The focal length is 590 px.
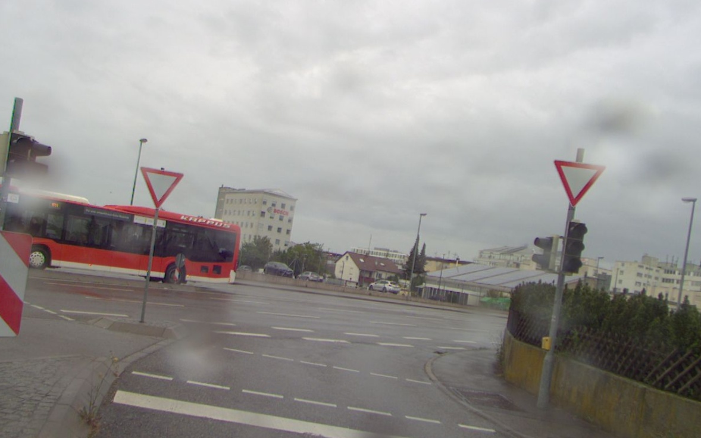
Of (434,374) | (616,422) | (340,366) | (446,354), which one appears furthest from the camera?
(446,354)

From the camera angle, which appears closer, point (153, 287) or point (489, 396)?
point (489, 396)

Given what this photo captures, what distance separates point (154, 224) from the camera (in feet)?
82.8

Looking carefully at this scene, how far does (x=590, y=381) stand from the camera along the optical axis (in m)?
9.57

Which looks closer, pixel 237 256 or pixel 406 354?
pixel 406 354

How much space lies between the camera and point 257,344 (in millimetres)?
12197

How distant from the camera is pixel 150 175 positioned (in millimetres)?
11021

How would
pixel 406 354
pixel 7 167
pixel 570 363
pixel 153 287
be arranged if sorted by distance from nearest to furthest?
1. pixel 7 167
2. pixel 570 363
3. pixel 406 354
4. pixel 153 287

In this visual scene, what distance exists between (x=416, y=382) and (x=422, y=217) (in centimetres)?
4468

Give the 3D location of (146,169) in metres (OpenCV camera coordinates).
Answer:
(-3.90, -0.92, 11.01)

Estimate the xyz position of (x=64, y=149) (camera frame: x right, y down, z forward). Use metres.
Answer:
(-2.13, -0.50, 4.25)

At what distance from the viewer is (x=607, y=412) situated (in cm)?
884

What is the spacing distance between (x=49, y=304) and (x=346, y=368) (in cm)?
748

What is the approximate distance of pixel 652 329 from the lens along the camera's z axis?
346 inches

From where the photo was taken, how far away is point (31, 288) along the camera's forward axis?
4135mm

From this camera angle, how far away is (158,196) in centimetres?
1106

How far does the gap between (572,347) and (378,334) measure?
33.5 ft

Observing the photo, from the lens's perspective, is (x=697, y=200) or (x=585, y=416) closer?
(x=585, y=416)

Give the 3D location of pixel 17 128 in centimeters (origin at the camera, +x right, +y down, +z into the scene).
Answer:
(-470, -123, 802)

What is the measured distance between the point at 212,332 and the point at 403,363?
14.7 ft

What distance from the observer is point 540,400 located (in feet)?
36.4

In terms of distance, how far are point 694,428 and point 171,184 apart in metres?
9.07

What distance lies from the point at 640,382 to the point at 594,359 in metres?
2.04
